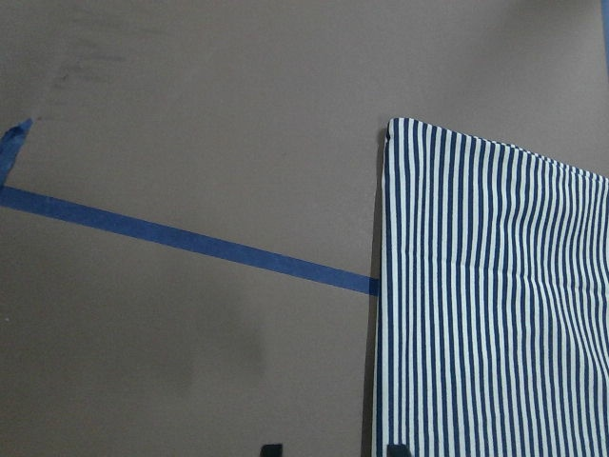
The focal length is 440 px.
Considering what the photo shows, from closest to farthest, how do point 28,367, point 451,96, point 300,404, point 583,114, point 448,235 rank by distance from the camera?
point 28,367, point 300,404, point 448,235, point 451,96, point 583,114

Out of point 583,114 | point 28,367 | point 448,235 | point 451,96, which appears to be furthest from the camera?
point 583,114

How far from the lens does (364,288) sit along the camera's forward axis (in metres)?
0.25

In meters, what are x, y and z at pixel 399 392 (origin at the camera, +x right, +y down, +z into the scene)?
(0.051, 0.087, 0.239)

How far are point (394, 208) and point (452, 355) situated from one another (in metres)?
0.09

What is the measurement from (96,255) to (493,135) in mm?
267

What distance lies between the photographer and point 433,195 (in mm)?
281

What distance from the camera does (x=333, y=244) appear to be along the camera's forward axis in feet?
0.83

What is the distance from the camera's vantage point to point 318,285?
0.24 m

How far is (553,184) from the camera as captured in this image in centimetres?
31.2

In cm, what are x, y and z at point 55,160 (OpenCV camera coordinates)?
(-12.6, -3.6, 22.3)

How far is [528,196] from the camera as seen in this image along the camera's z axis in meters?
0.30

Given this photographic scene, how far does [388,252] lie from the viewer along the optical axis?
0.26m

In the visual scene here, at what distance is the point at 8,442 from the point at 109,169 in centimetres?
13.1

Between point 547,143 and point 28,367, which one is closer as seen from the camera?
point 28,367

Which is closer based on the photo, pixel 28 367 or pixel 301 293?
pixel 28 367

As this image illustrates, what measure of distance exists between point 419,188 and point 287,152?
86 millimetres

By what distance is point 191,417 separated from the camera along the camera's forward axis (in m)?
0.21

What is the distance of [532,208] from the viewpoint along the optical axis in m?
0.30

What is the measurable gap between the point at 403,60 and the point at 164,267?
216 millimetres

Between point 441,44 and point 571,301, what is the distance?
20.2 centimetres

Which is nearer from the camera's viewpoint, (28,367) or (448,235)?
(28,367)

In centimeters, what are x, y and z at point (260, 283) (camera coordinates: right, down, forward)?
(-2.4, 2.8, 23.4)
